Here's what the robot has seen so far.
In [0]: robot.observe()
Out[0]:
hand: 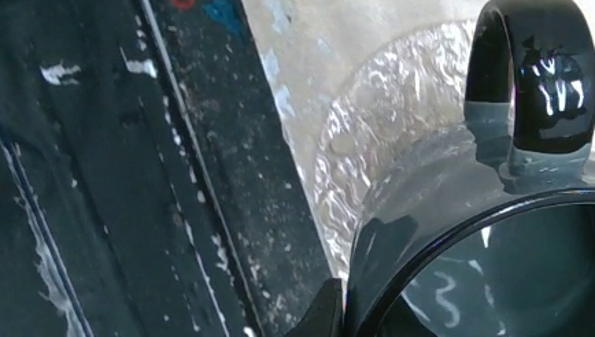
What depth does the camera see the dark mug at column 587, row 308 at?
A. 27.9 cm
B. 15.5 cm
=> B. 15.5 cm
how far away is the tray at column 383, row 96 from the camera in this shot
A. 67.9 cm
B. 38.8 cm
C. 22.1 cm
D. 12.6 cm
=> C. 22.1 cm
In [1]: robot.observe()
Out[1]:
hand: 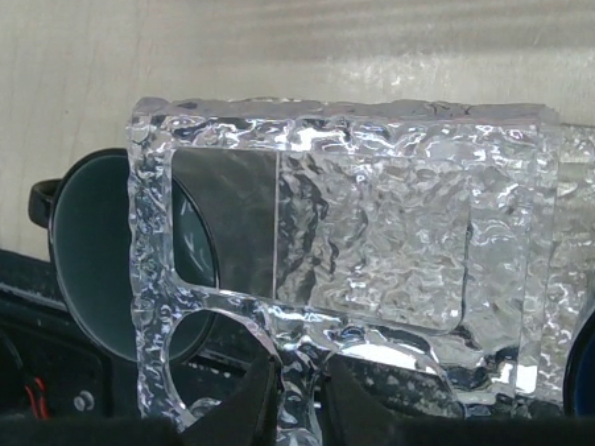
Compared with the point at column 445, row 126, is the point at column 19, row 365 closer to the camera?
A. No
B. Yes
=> A. No
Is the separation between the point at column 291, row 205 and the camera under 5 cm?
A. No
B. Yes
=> A. No
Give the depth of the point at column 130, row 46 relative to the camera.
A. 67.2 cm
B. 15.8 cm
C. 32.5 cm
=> C. 32.5 cm
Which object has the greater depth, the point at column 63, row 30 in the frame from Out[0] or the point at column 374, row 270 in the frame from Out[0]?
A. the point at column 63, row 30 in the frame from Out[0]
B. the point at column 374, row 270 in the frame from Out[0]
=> A. the point at column 63, row 30 in the frame from Out[0]
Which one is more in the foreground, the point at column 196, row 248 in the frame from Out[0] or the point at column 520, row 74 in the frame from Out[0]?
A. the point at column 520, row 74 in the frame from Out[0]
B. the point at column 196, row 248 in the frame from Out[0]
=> A. the point at column 520, row 74 in the frame from Out[0]
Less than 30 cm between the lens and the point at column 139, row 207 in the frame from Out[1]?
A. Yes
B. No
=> A. Yes
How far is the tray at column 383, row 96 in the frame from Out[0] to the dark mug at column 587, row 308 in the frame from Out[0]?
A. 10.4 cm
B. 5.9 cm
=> A. 10.4 cm
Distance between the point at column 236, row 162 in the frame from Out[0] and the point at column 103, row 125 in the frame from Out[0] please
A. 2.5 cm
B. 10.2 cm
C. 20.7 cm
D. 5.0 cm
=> D. 5.0 cm
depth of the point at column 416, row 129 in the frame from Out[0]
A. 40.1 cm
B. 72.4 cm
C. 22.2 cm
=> C. 22.2 cm
